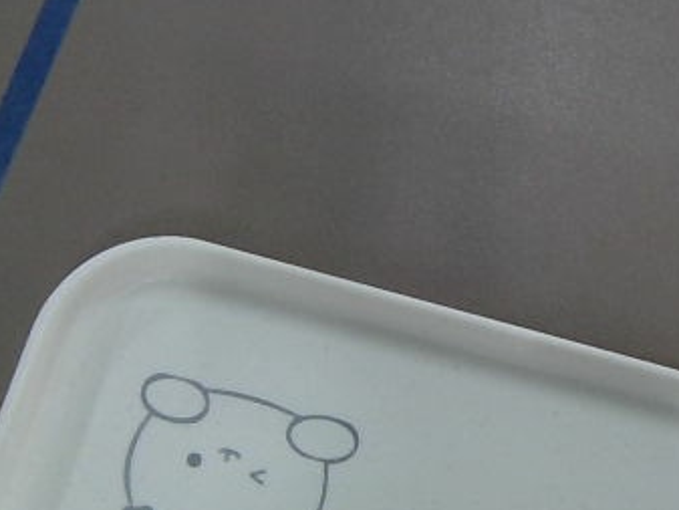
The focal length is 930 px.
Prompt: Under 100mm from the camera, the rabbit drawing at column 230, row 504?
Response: no

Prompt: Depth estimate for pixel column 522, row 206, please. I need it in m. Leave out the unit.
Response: 0.277

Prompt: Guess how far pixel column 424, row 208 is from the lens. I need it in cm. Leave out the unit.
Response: 27.8

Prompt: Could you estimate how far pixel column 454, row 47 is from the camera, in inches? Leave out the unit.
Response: 11.5

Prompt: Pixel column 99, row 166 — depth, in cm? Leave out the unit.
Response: 28.4

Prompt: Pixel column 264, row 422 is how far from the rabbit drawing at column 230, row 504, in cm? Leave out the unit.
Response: 2.3

